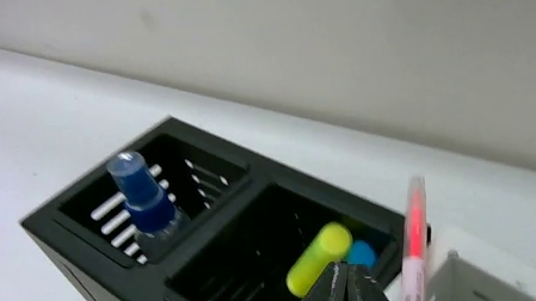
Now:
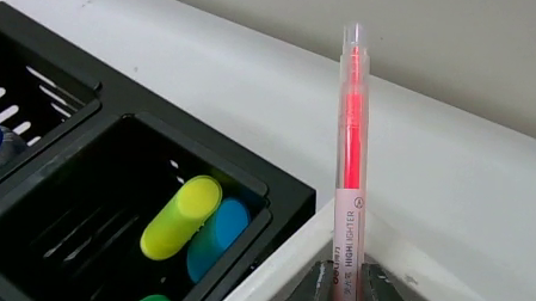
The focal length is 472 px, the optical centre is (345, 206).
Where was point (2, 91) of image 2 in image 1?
[166, 183]
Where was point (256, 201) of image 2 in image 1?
[381, 239]
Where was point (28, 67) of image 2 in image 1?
[187, 161]
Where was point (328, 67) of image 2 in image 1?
[409, 147]
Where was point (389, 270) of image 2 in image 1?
[499, 278]
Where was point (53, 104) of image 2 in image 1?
[200, 190]
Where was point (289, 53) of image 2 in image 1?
[373, 140]
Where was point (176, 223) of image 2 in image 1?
[318, 261]
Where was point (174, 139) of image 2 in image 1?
[310, 197]
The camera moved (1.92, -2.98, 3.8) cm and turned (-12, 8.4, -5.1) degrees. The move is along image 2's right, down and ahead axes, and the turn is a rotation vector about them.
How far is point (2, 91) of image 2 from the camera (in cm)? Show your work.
In image 1: (166, 183)
Lens distortion: small
Without the rotation = (166, 183) rotated by (12, -8.4, 5.1) degrees = (80, 55)
Disparity in x = 80 - 2 = 78 px
Pixels from centre = 80 - 345 = -265 px
Depth = (focal length · move right - pixels from centre · move ahead) / disparity = (472 · 1.92 - (-265) · 3.8) / 78 = (906.24 - (-1007)) / 78 = 1913.24 / 78 = 24.5 cm
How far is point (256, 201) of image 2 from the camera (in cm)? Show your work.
In image 1: (381, 239)
Lens distortion: small
Without the rotation = (381, 239) rotated by (12, -8.4, 5.1) degrees = (313, 140)
Disparity in y = 140 - 201 = -61 px
Pixels from centre = 140 - 206 = -66 px
Depth = (focal length · move down - pixels from centre · move ahead) / disparity = (472 · (-2.98) - (-66) · 3.8) / (-61) = (-1406.56 - (-250.8)) / (-61) = -1155.76 / (-61) = 18.9 cm
